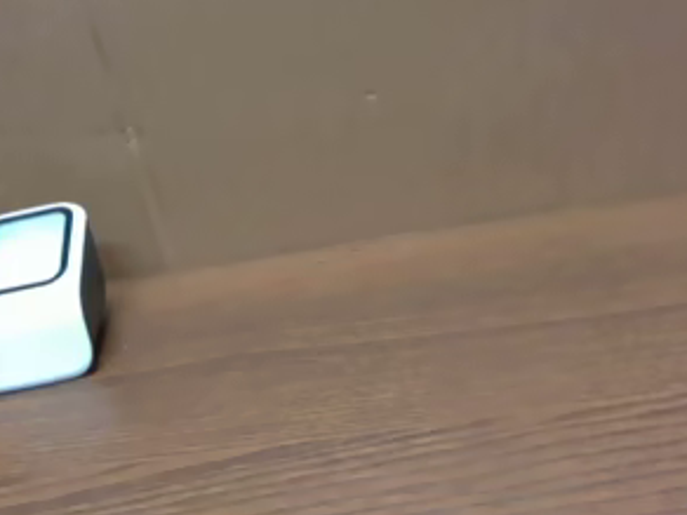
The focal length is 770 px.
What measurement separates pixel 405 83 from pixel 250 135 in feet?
0.411

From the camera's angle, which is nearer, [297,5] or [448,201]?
[297,5]

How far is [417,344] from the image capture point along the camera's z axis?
1.560ft

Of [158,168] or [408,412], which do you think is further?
[158,168]

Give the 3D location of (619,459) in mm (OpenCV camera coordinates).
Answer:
(126, 93, 359)

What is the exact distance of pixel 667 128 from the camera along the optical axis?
1.972ft

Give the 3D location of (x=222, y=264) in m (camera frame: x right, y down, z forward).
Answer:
(-0.104, 0.006, 0.643)

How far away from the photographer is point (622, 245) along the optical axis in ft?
1.799

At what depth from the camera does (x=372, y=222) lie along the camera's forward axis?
0.631 m

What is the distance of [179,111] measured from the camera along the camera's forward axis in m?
0.593

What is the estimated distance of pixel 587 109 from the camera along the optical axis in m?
0.595

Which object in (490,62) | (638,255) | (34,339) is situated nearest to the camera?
(34,339)

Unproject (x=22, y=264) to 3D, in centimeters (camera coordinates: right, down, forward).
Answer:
(-22.4, 0.5, 51.4)

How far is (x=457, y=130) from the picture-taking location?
0.600 m

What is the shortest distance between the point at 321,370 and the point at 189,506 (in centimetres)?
12.6

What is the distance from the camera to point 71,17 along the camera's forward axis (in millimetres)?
563

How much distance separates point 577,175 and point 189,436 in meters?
0.369

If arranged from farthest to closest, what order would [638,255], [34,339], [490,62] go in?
1. [490,62]
2. [638,255]
3. [34,339]

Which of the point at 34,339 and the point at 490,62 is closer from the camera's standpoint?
the point at 34,339

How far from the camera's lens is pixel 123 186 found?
0.617 metres

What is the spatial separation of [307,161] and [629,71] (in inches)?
9.70

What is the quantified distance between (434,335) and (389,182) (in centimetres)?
17.3

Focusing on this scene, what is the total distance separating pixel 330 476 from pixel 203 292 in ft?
0.834
